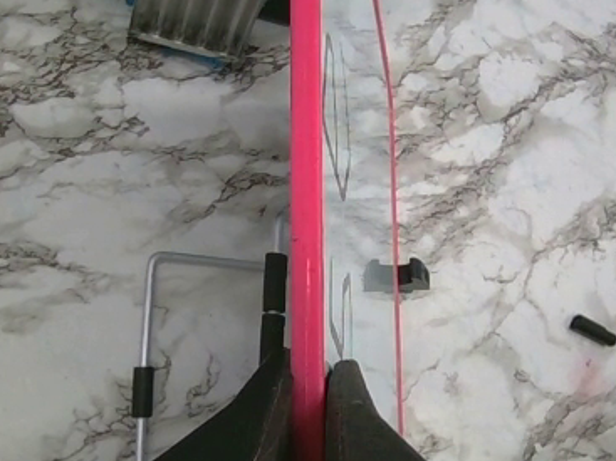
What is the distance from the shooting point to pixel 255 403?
4.22 inches

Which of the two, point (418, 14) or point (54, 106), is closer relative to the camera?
point (54, 106)

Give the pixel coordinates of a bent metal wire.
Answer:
[145,322]

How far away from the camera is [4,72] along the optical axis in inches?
13.97

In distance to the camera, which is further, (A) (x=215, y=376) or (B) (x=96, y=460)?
(A) (x=215, y=376)

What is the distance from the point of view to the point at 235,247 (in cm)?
38.4

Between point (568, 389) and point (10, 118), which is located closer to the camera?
point (10, 118)

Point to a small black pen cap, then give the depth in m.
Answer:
(591, 329), 0.482 m

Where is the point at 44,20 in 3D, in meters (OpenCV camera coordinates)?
(-0.142, -0.112, 0.371)

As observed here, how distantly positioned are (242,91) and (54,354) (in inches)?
7.47

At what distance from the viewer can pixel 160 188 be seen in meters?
0.374

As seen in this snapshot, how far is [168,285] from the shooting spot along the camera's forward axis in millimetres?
362

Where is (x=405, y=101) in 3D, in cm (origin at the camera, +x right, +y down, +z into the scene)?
(6.8, -8.9, 46.7)

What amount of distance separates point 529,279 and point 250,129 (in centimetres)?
23.0

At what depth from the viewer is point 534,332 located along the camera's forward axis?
466 mm

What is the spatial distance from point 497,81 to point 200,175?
25.6cm

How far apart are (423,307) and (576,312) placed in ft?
0.466

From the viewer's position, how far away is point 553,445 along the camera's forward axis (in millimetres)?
448

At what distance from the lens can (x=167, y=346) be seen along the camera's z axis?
0.352m
